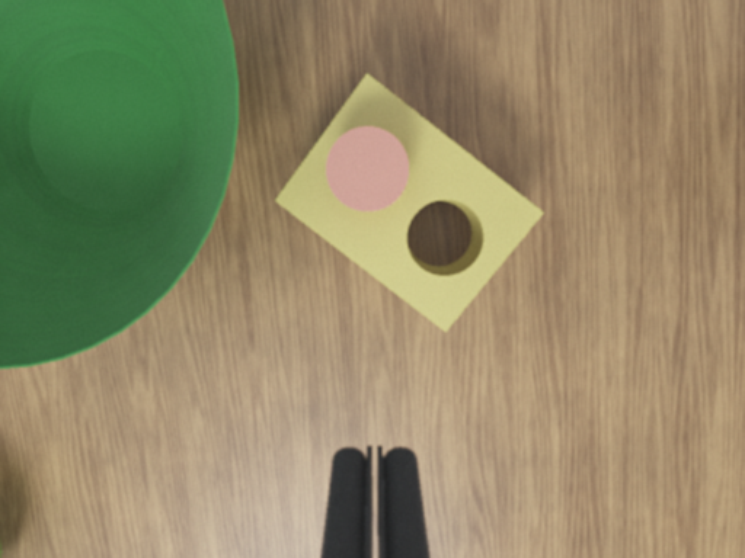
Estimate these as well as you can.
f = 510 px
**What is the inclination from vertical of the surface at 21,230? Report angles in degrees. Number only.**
35

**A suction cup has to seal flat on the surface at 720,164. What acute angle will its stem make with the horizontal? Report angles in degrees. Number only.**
90

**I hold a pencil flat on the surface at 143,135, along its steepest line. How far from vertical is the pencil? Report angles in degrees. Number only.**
90

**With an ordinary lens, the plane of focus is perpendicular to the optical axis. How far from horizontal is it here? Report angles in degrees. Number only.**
9

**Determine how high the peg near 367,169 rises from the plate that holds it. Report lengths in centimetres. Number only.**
2.1

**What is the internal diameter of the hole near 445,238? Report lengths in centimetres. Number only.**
4.3

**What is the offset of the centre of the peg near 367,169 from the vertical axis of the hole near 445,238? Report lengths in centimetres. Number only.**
5.6

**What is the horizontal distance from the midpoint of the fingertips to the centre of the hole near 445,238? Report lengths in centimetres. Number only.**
5.0

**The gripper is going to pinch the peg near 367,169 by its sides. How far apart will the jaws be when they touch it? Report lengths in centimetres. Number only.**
4.3

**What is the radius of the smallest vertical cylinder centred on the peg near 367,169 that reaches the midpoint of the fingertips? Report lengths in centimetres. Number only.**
7.8

